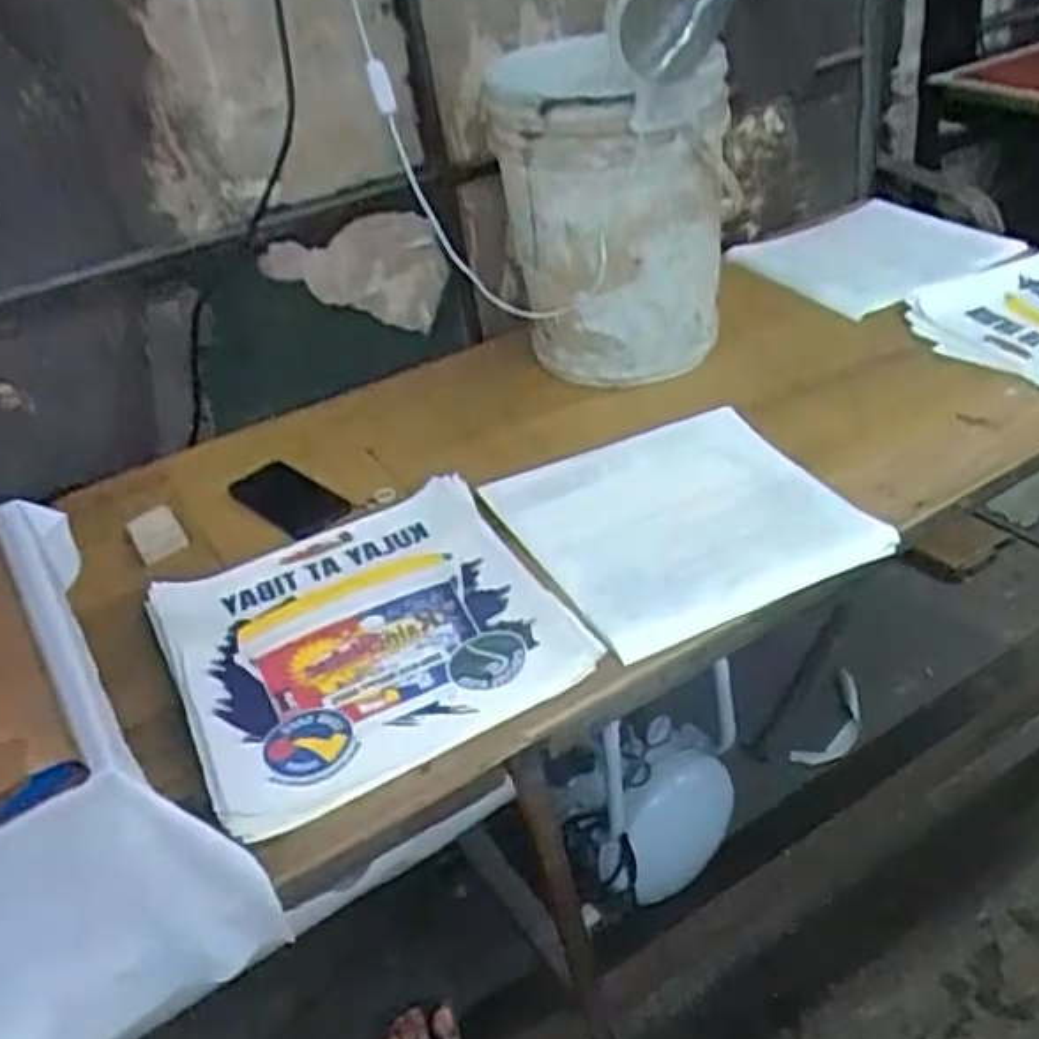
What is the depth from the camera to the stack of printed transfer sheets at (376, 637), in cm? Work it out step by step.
Opposite edges: (207, 794), (602, 645)
Real size across the line of sight ≈ 40.5 cm
Apparent size = √((602 − 207)² + (794 − 645)²) = 422 px
Focal length ≈ 990 px
Distance = focal length × real size ÷ apparent size = 990 × 40.5 ÷ 422 = 95.0 cm
